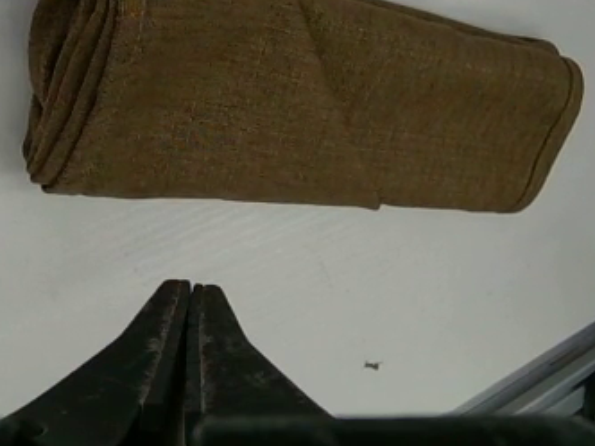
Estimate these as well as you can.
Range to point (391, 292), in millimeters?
roughly 365 millimeters
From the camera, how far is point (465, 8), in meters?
roughly 0.317 meters
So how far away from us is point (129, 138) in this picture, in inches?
roughly 8.8 inches
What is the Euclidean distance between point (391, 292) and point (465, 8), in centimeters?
roughly 14.1 centimeters
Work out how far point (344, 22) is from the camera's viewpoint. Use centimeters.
roughly 25.3 centimeters
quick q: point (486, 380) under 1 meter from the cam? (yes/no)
yes
